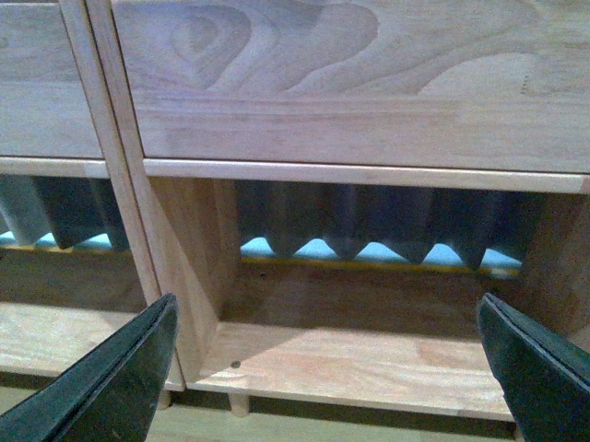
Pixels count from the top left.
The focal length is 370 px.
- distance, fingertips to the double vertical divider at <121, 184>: 33cm
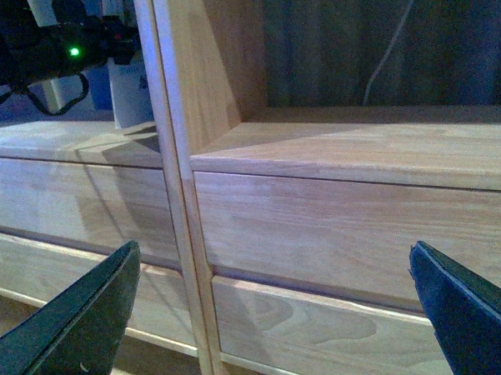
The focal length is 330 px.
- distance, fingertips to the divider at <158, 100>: 30cm
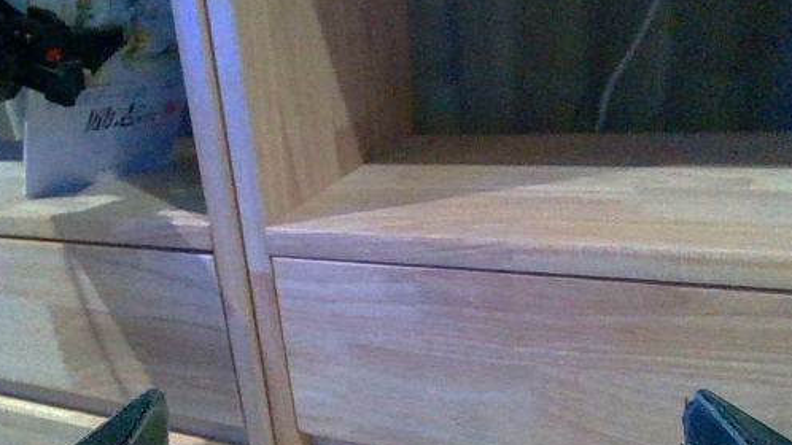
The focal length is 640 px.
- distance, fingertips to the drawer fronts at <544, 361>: 26cm
